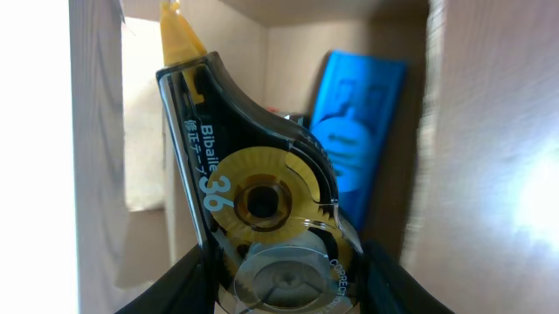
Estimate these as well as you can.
What is the range offset of the surface at (102, 280) behind the surface at (205, 181) (cm)? -> 33.0 centimeters
What is the range offset of the surface at (48, 118) behind the surface at (292, 247) (cm)? -> 31.1 centimeters
What is the range offset of the surface at (131, 254) behind the surface at (347, 99) (cm)? -> 15.8 centimeters
what depth is the surface at (541, 42) at
[cm] -> 16.8 centimeters
How far would I have to move to get from the surface at (347, 99) to the surface at (292, 247) in a straight line (cm)? -> 15.3 centimeters
Estimate the distance that separates the surface at (205, 181) and the surface at (131, 254). [cm] -> 36.3 centimeters
